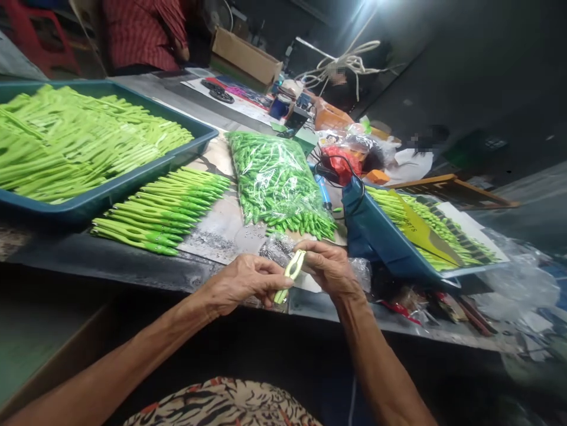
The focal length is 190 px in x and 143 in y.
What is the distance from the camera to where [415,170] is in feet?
4.607

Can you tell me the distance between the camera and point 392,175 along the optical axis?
64.08 inches

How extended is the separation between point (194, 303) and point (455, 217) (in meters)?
0.794

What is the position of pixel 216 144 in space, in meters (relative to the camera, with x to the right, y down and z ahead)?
(-0.208, -0.280, 0.564)

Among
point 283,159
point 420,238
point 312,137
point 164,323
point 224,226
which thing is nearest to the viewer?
point 164,323

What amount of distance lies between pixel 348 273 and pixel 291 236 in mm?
200

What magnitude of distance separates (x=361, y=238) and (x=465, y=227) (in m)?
0.385

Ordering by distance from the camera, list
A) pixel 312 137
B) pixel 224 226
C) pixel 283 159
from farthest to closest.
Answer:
pixel 312 137, pixel 283 159, pixel 224 226

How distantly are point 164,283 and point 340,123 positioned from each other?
1.928 meters

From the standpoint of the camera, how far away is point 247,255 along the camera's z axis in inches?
8.87

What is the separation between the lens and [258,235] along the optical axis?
0.386 metres

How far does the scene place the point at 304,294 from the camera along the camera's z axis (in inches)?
13.50

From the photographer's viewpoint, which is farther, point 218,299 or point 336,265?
point 336,265

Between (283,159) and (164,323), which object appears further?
(283,159)

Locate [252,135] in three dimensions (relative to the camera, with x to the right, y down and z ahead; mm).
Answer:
(-89, -292, 523)

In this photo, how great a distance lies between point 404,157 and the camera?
4.902 feet

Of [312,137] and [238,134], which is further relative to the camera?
[312,137]

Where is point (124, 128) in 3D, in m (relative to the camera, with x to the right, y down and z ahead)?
(-0.301, -0.212, 0.331)

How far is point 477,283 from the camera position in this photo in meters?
0.586

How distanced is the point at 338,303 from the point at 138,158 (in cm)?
45.2

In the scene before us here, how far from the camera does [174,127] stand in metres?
0.429

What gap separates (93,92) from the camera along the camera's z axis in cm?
38.8

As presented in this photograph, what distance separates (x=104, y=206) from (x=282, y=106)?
3.571 feet
